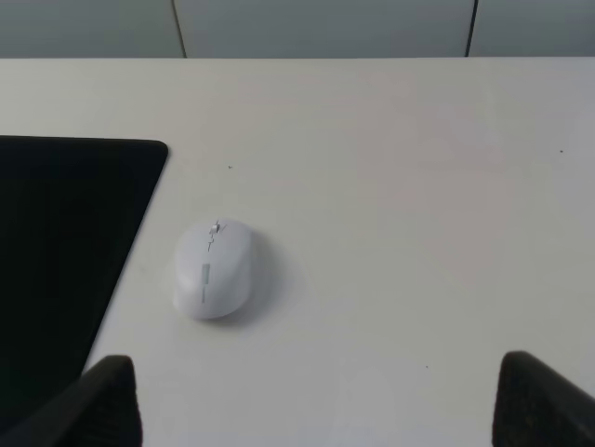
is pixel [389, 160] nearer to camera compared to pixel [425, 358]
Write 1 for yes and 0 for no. 0
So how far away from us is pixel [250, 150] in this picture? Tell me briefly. Pixel [250, 150] sits about 53.3 cm away.
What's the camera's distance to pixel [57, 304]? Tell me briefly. I'd estimate 42.9 cm.
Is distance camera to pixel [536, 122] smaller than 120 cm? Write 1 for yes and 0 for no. 1
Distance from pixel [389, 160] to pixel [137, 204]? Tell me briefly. I'd say 22.7 cm.
